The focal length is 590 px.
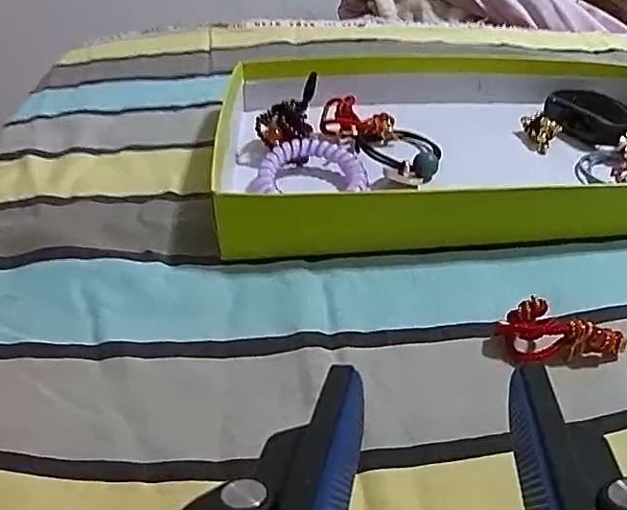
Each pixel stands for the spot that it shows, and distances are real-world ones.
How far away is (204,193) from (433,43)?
0.261 metres

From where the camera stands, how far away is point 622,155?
306 mm

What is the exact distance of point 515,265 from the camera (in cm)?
24.9

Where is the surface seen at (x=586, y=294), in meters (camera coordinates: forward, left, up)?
(0.232, -0.115, -0.018)

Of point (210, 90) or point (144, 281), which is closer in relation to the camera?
point (144, 281)

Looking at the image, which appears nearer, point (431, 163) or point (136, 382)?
point (136, 382)

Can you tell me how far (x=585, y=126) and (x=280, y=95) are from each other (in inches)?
7.51

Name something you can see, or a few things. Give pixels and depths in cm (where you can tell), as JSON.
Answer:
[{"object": "black band", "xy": [590, 115]}, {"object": "striped cloth", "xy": [76, 319], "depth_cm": 23.1}, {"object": "green tray", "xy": [482, 218], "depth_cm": 24.6}, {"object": "red knotted cord", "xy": [559, 335]}, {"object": "lilac coil band", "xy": [310, 167]}]

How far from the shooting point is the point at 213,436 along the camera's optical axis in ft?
0.624

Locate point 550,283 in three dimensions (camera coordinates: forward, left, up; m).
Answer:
(0.239, -0.101, -0.013)

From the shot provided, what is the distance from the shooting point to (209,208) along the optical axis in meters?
0.288

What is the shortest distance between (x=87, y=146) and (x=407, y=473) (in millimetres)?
269

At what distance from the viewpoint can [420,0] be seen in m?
0.729

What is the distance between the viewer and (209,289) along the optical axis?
24.4 centimetres

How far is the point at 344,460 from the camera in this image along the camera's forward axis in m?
0.100

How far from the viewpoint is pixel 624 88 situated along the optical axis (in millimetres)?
363

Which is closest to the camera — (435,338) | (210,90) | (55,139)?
(435,338)

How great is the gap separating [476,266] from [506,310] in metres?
0.027
